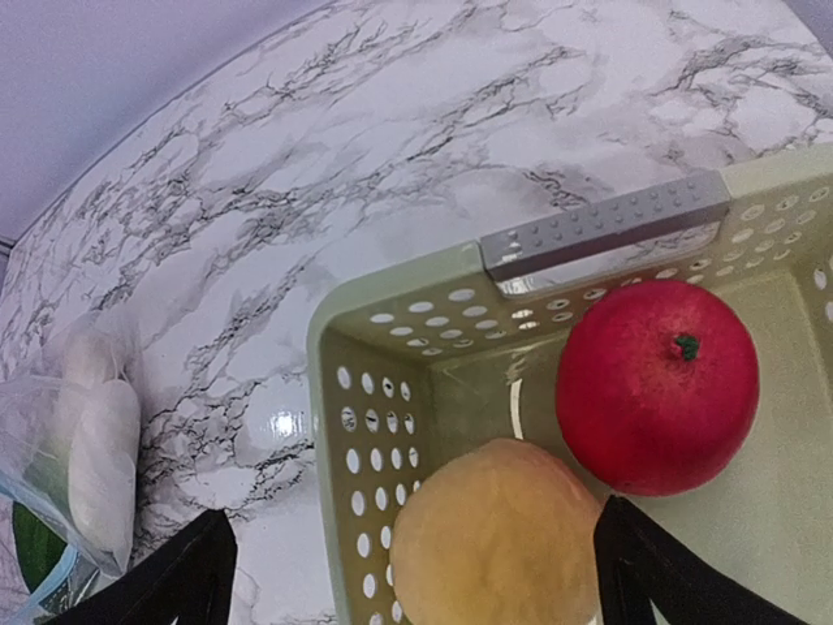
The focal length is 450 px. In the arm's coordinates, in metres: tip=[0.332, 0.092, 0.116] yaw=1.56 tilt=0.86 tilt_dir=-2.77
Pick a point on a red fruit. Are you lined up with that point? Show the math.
Red fruit: pixel (657, 370)
Going straight down, the gripper lands at: (468, 510)
Offset right in the image ~ 0.061 m
Offset up in the image ~ 0.038 m
Image right, in the arm's axes = (cos(yaw), sin(yaw)) = (cos(1.56), sin(1.56)) = (0.011, 1.000)
Image up, in the arm's axes = (-sin(yaw), cos(yaw)) = (-1.000, 0.011)
Move = offset right * image right + offset up * image up = 0.061 * (0.011, 1.000) + 0.038 * (-1.000, 0.011) = (-0.037, 0.061) m
New position = tip + move = (0.332, 0.092) + (-0.037, 0.061) = (0.295, 0.153) m
Length of the move = sqrt((-0.037)**2 + 0.061**2) = 0.071 m
Lined up (within 0.02 m)? 0.071 >= 0.02, so no
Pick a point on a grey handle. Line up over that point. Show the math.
Grey handle: pixel (672, 207)
Going straight down, the gripper lands at: (468, 510)
Offset right in the image ~ 0.071 m
Offset up in the image ~ 0.081 m
Image right, in the arm's axes = (cos(yaw), sin(yaw)) = (cos(1.56), sin(1.56)) = (0.011, 1.000)
Image up, in the arm's axes = (-sin(yaw), cos(yaw)) = (-1.000, 0.011)
Move = offset right * image right + offset up * image up = 0.071 * (0.011, 1.000) + 0.081 * (-1.000, 0.011) = (-0.080, 0.072) m
New position = tip + move = (0.332, 0.092) + (-0.080, 0.072) = (0.252, 0.164) m
Length of the move = sqrt((-0.080)**2 + 0.072**2) = 0.108 m
Lined up already (within 0.02 m)? 0.108 >= 0.02, so no
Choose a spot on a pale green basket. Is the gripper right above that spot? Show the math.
Pale green basket: pixel (426, 345)
Going straight down, the gripper lands at: (468, 510)
Offset right in the image ~ -0.027 m
Offset up in the image ~ 0.064 m
Image right, in the arm's axes = (cos(yaw), sin(yaw)) = (cos(1.56), sin(1.56)) = (0.011, 1.000)
Image up, in the arm's axes = (-sin(yaw), cos(yaw)) = (-1.000, 0.011)
Move = offset right * image right + offset up * image up = -0.027 * (0.011, 1.000) + 0.064 * (-1.000, 0.011) = (-0.064, -0.026) m
New position = tip + move = (0.332, 0.092) + (-0.064, -0.026) = (0.268, 0.066) m
Length of the move = sqrt((-0.064)**2 + (-0.026)**2) = 0.069 m
Lined up (within 0.02 m)? 0.069 >= 0.02, so no
